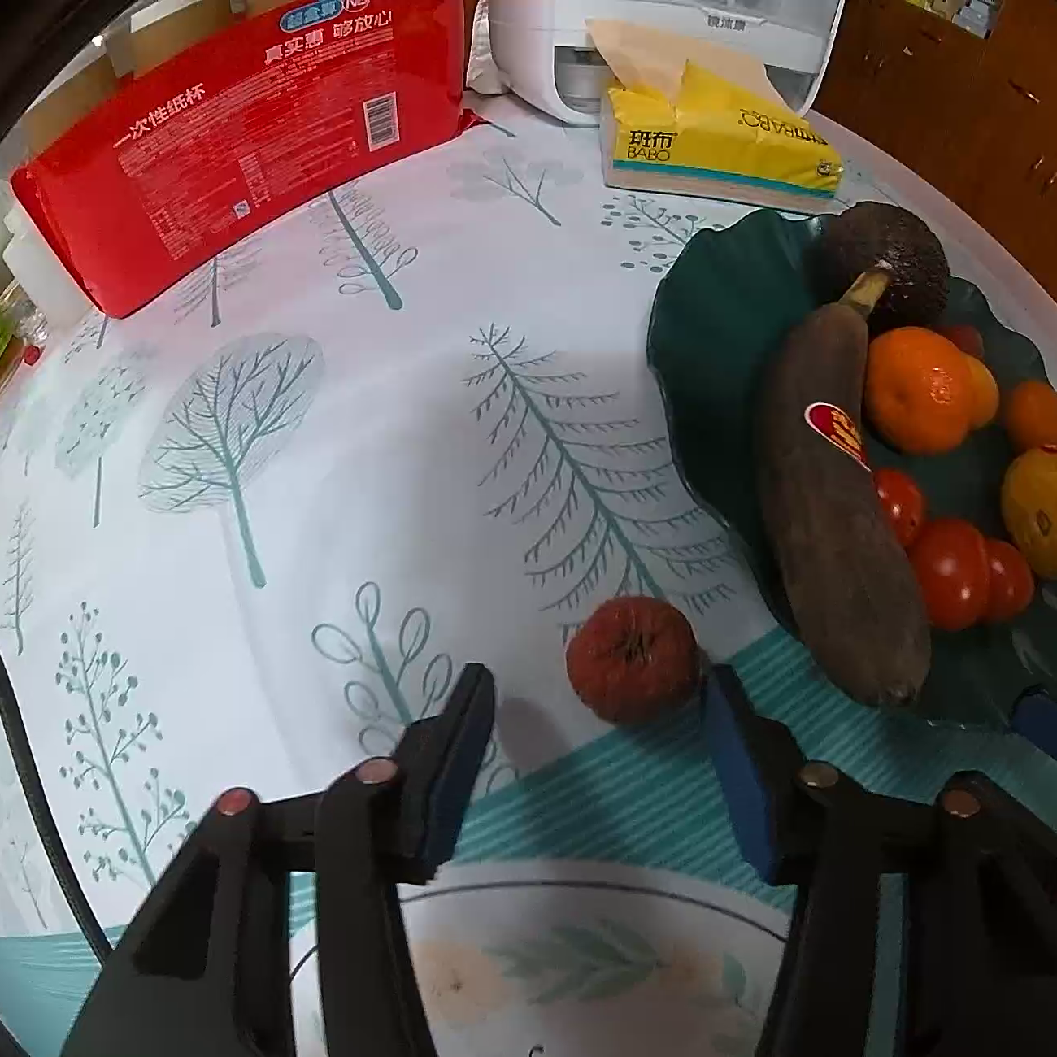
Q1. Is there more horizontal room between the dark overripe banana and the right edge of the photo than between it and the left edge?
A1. no

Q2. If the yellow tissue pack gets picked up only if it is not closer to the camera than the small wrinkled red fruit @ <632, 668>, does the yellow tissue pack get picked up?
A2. yes

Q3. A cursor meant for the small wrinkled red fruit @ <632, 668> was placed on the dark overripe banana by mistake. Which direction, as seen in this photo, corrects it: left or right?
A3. left

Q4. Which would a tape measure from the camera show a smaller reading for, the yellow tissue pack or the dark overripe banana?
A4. the dark overripe banana

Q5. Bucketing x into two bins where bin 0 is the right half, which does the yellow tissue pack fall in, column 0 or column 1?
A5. column 0

